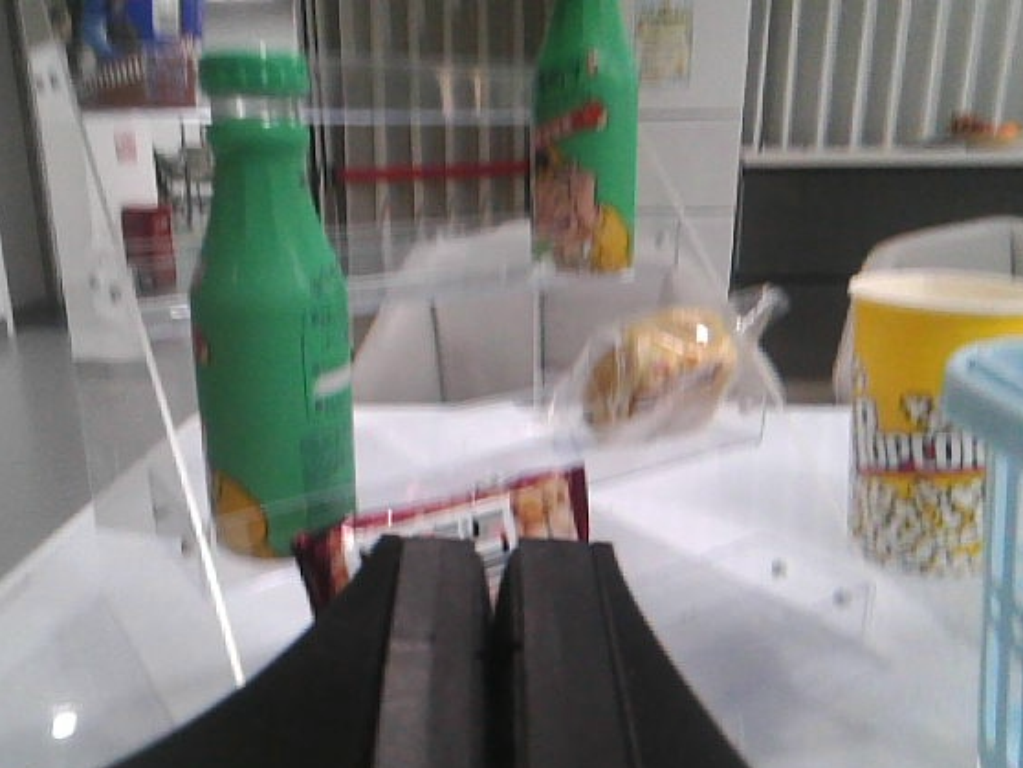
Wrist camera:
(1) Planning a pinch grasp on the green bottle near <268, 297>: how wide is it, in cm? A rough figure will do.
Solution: about 6 cm
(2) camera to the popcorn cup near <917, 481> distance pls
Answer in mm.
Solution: about 569 mm
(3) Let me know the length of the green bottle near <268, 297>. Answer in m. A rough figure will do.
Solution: about 0.20 m
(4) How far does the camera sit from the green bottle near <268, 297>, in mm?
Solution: about 358 mm
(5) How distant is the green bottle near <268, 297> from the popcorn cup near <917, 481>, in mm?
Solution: about 423 mm
